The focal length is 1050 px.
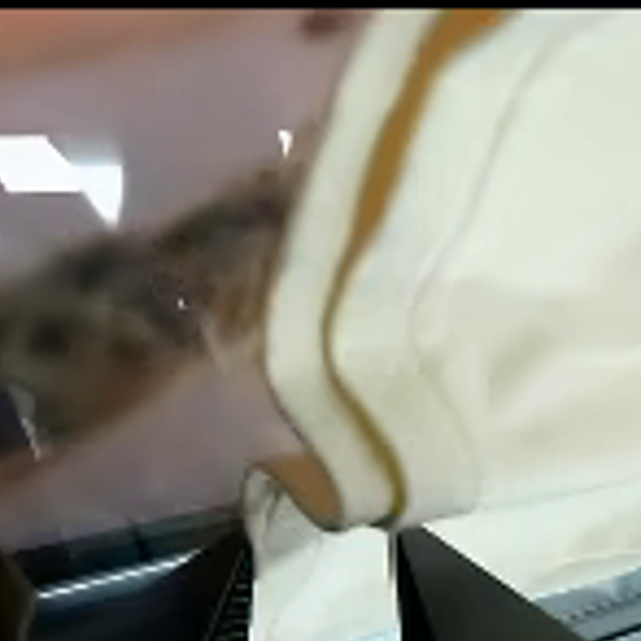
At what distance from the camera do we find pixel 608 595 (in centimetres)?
38.9

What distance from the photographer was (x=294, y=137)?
0.476 ft

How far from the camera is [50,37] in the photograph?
0.393 ft

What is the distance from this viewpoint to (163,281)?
15.8 centimetres

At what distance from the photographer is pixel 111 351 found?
16.6cm

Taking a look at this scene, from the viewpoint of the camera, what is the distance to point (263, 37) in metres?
0.131

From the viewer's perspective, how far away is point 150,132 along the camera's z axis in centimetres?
13.6

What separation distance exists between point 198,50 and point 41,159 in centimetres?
2.4

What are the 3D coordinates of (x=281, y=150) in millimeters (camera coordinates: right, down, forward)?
(-5, -23, 146)

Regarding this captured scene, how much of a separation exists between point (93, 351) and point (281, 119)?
4.9 centimetres

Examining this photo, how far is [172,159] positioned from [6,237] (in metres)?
0.024

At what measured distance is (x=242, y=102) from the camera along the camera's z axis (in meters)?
0.138

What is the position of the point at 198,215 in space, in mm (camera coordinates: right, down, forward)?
(-17, -15, 150)

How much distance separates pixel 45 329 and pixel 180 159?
3.5 centimetres

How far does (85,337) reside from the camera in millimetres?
161

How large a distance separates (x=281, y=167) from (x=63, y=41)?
3.8 cm

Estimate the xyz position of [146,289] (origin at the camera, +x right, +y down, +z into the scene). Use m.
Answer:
(-0.026, -0.005, 0.158)

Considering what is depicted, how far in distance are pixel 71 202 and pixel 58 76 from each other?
2.0 cm
